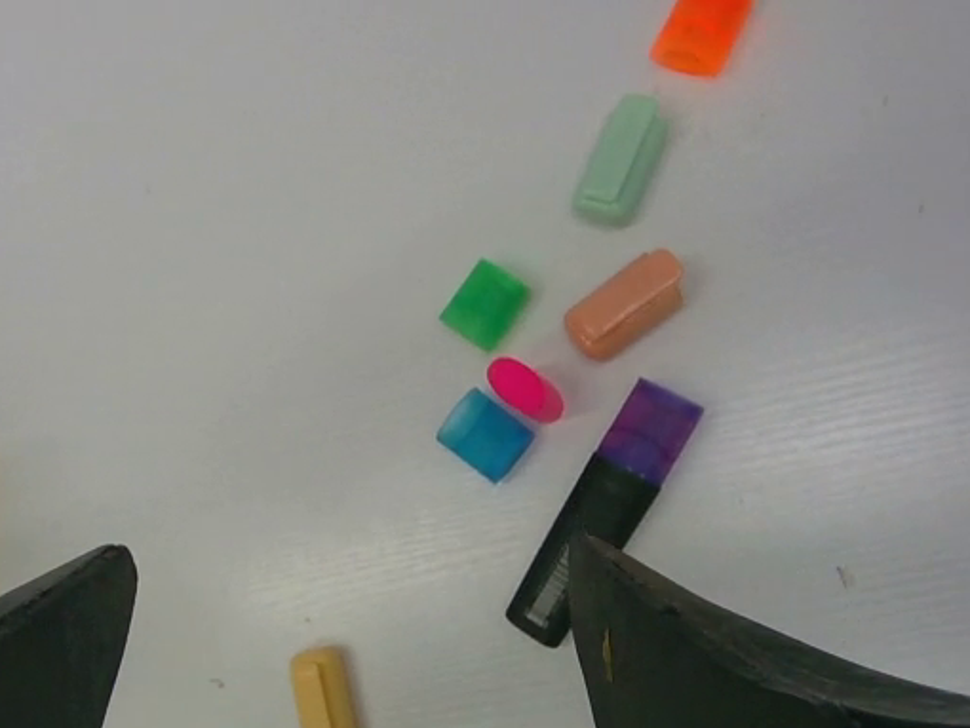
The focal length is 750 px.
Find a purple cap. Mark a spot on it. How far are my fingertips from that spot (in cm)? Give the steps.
Where the fingertips would meet: at (348, 559), depth ≈ 14.9 cm
Purple cap: at (651, 428), depth ≈ 26.8 cm
Forward = object depth - fingertip depth = 26.8 - 14.9 = 11.9 cm
Right of the fingertips ≈ 10.4 cm
Down from the fingertips ≈ -3.1 cm
Total distance = √(forward² + right² + down²) = √(11.9² + 10.4² + (-3.1)²) = 16.1 cm
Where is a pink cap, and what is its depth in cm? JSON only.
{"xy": [520, 388], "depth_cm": 27.6}
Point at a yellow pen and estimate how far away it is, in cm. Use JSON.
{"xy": [318, 670], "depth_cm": 31.5}
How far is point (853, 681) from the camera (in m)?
0.078
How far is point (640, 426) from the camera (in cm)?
26.9
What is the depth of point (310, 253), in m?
0.351
